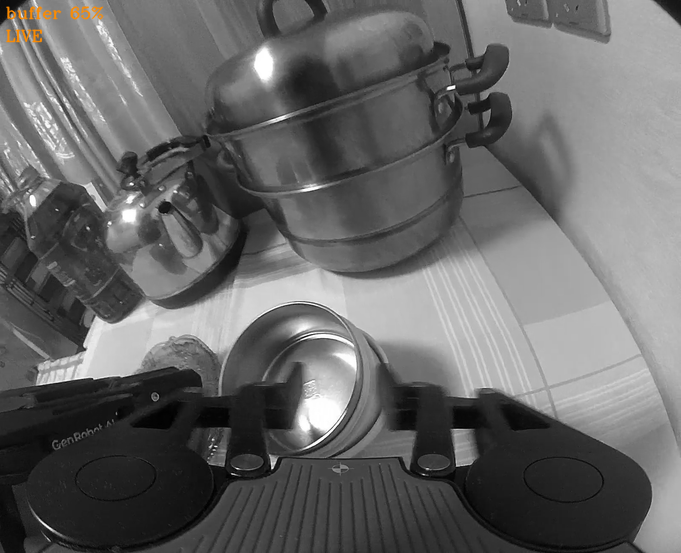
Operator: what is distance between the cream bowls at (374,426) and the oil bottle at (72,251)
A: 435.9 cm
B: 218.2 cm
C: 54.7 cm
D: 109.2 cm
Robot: C
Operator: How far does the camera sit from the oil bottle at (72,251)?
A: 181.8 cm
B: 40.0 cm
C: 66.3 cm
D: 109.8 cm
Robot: B
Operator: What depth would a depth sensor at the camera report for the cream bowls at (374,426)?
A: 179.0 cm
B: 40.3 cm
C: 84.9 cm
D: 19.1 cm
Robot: D
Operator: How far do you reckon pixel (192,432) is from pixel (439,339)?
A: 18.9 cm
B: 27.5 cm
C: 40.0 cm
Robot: B
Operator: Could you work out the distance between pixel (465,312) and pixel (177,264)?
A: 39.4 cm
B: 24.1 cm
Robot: A
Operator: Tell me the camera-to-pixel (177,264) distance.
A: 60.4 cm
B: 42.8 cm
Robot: B
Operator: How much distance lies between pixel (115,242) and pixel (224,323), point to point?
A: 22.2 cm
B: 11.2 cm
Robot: A
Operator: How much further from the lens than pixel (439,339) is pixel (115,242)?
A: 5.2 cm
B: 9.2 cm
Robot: B
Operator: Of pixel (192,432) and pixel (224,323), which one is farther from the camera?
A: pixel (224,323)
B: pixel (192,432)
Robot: A
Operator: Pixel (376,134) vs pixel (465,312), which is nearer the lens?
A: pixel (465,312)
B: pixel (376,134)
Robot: B
